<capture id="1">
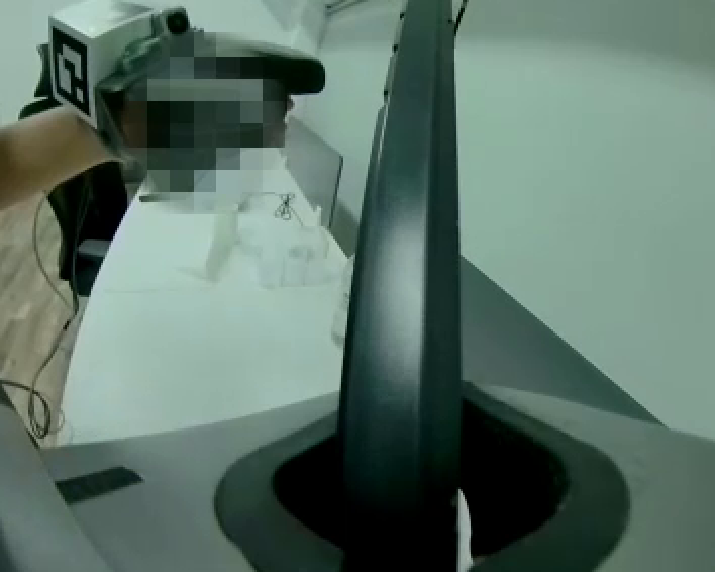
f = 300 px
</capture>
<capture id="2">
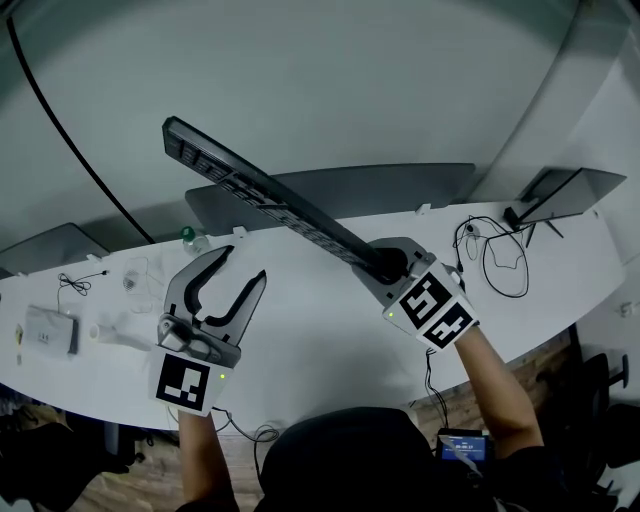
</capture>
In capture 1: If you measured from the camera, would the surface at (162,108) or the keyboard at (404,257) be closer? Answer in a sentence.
It's the keyboard at (404,257).
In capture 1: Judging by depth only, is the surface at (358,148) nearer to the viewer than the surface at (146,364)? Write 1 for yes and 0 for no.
0
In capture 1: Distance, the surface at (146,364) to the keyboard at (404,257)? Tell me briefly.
Looks like 53.0 centimetres.
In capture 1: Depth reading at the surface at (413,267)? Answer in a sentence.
The camera is 7.8 centimetres from the surface at (413,267).
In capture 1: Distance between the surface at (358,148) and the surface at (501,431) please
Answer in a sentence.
The distance is about 131.0 centimetres.
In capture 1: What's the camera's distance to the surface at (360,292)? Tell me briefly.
Somewhere near 8.0 centimetres.
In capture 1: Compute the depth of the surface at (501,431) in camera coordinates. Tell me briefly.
7.3 centimetres, roughly.
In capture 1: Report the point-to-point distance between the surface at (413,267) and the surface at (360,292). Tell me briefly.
About 1.5 centimetres.
